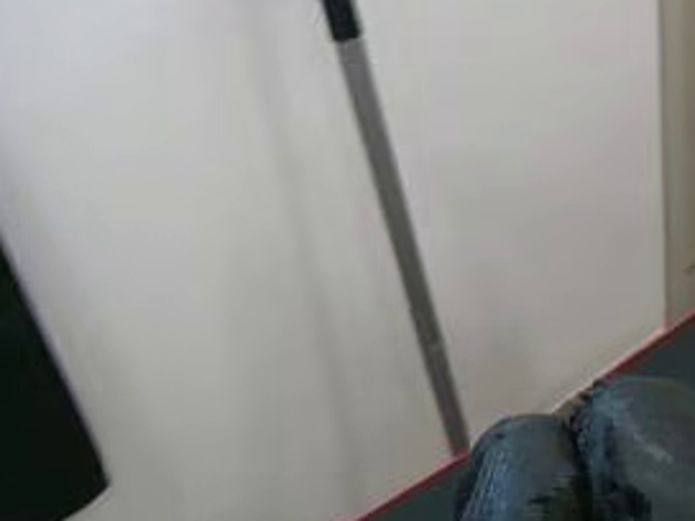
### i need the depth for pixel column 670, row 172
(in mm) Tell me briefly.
Maybe 1119 mm.

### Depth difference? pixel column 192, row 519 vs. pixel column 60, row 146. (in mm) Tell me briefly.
Estimated 177 mm.

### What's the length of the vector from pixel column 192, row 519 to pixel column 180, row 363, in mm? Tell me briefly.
Roughly 150 mm in a straight line.

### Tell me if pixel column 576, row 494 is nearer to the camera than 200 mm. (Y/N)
Y

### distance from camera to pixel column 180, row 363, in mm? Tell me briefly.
I'd estimate 849 mm.

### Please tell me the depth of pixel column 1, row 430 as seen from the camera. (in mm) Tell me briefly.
Somewhere near 727 mm.

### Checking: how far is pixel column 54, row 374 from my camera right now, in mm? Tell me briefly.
740 mm.

